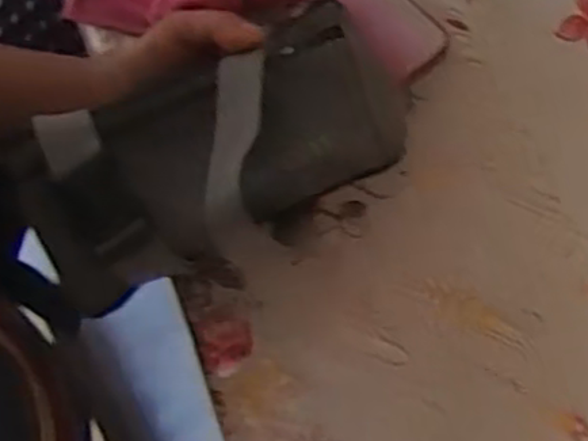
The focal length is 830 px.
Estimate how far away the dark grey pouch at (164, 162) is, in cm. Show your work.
Opposite edges: (35, 234), (377, 56)
Actual size ≈ 18.5 cm
Apparent size = sqrt((377 - 35)^2 + (234 - 56)^2) = 386 px
Depth = focal length * actual size / apparent size = 830 * 18.5 / 386 = 39.8 cm
